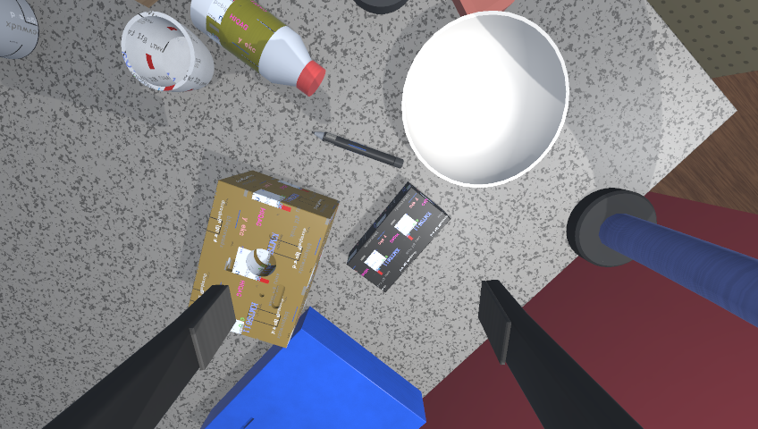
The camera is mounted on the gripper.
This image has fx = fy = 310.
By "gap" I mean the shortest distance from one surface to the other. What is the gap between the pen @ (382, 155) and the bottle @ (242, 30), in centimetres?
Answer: 3.7 cm.
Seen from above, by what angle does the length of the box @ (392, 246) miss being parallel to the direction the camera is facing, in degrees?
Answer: 39 degrees.
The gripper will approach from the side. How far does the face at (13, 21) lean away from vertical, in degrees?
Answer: 0 degrees.
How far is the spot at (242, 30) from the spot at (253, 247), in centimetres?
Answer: 18.8 cm.
